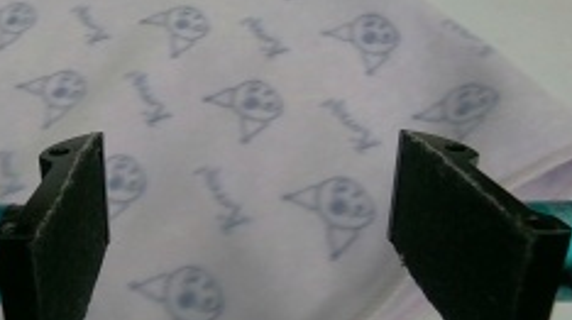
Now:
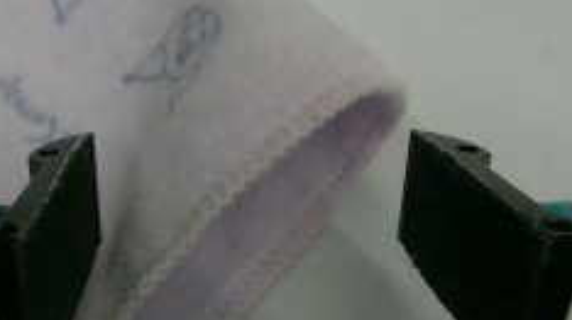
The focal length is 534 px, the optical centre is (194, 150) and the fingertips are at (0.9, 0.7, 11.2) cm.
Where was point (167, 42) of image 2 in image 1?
[447, 101]
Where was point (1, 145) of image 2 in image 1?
[331, 138]
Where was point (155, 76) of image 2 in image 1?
[438, 119]
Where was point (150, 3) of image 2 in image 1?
[433, 75]
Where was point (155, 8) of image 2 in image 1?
[436, 79]
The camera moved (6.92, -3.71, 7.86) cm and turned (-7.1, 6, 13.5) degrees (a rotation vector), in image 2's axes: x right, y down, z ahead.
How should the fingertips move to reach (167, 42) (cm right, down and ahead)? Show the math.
Same point in image 1: (447, 101)
Lens distortion: small
With the camera's turn undone = (447, 101) rotated by (7.1, -6, -13.5) degrees = (362, -14)
Disparity in x = 362 - 167 = 195 px
Pixels from centre = 362 - 194 = 168 px
Depth = (focal length × move right - pixels from centre × move ahead) / disparity = (534 × 6.92 - 168 × 7.86) / 195 = (3695.28 - 1320.48) / 195 = 2374.8 / 195 = 12.2 cm
Right of the camera = (x - centre x) × depth / focal length = (167 - 194) × 12.2 / 534 = -0.6 cm
Down from the camera = (y - centre y) × depth / focal length = (42 - 150) × 12.2 / 534 = -2.5 cm
Offset = (right, down, depth) - fingertips = (-0.6, -2.5, 12.2) - (0.9, 0.7, 11.2) = (-1.5, -3.2, 1.0) cm
Between the fingers? no
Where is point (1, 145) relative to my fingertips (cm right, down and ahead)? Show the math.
Same point in image 1: (331, 138)
Lens distortion: small
With the camera's turn undone = (331, 138) rotated by (7.1, -6, -13.5) degrees = (260, 48)
Disparity in x = 260 - 1 = 259 px
Pixels from centre = 260 - 194 = 66 px
Depth = (focal length × move right - pixels from centre × move ahead) / disparity = (534 × 6.92 - 66 × 7.86) / 259 = (3695.28 - 518.76) / 259 = 3176.52 / 259 = 12.3 cm
Right of the camera = (x - centre x) × depth / focal length = (1 - 194) × 12.3 / 534 = -4.4 cm
Down from the camera = (y - centre y) × depth / focal length = (145 - 150) × 12.3 / 534 = -0.1 cm
Offset = (right, down, depth) - fingertips = (-4.4, -0.1, 12.3) - (0.9, 0.7, 11.2) = (-5.3, -0.8, 1.1) cm
Between the fingers? no
